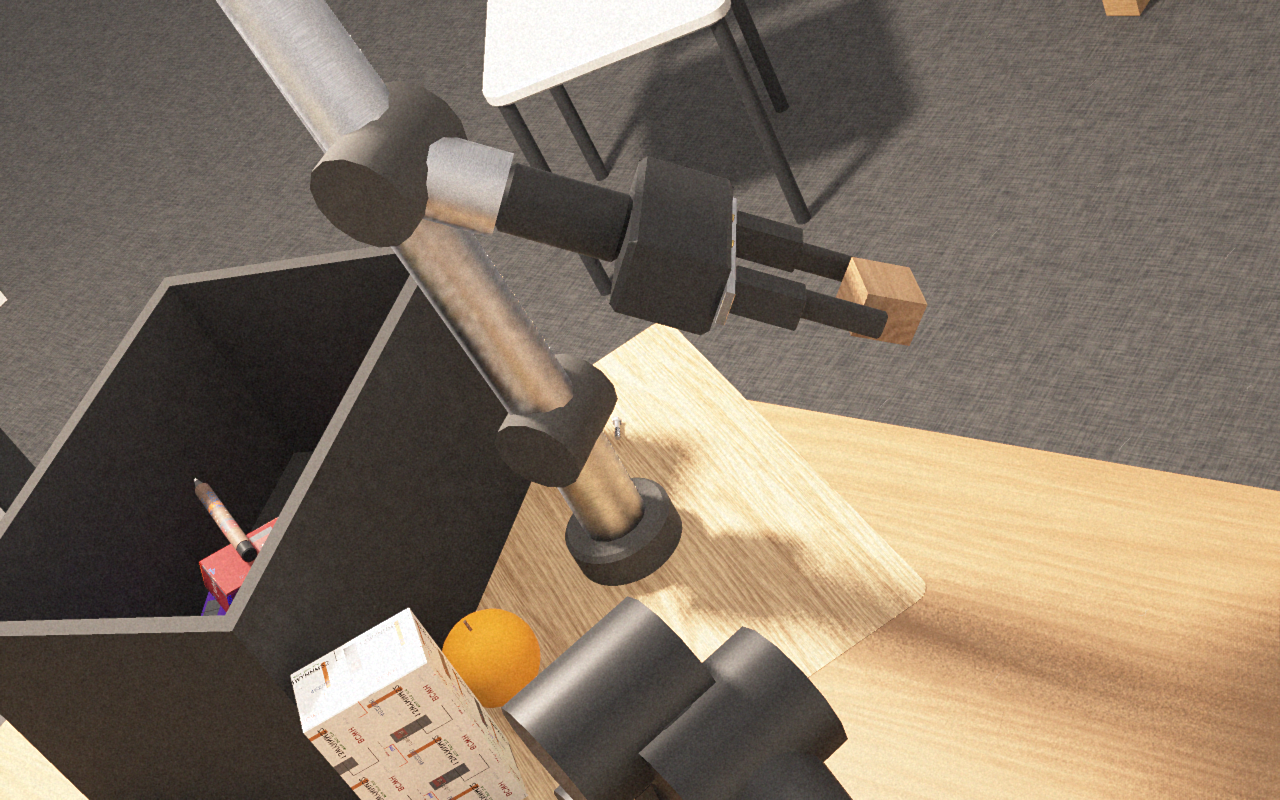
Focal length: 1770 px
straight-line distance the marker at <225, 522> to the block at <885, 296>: 0.66 metres
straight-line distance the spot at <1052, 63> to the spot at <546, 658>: 2.14 metres
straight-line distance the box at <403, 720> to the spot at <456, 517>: 0.26 metres
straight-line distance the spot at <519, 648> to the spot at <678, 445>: 0.25 metres
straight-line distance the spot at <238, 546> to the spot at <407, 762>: 0.32 metres
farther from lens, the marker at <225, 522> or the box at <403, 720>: the marker
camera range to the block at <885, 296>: 1.07 metres
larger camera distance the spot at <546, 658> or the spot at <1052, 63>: the spot at <1052, 63>
